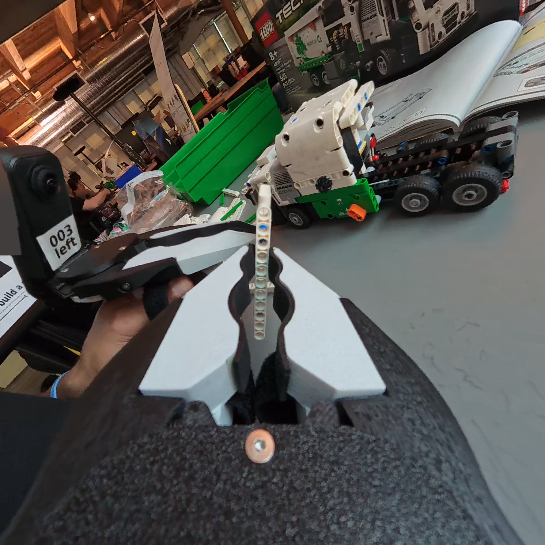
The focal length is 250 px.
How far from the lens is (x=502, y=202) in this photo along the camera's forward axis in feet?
0.562

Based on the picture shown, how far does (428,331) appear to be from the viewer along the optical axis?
0.144 metres

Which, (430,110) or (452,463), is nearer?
(452,463)

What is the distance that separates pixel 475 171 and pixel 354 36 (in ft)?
1.223

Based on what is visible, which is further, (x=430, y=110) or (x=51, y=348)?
(x=51, y=348)

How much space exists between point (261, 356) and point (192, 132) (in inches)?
47.17

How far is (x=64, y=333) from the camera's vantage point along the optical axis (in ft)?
1.635

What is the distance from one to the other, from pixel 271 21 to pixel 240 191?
0.287m

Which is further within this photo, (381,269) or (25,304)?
(25,304)

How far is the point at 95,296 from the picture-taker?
0.171 metres

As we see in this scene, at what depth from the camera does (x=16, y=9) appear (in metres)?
2.599

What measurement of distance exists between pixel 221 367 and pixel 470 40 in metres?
0.447

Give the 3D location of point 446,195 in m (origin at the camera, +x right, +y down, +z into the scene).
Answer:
(0.121, -0.053, 0.178)

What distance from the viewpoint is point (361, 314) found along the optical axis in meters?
0.088

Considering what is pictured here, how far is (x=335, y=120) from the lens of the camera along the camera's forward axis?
0.576 ft

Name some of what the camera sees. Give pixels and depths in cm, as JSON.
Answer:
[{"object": "long beam", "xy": [260, 293], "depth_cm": 14.6}, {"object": "open manual", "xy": [447, 87], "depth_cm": 26.3}, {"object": "green bin", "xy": [225, 147], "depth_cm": 51.5}]

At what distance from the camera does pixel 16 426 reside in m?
0.156

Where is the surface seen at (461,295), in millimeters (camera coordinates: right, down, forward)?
(109, 14, 147)
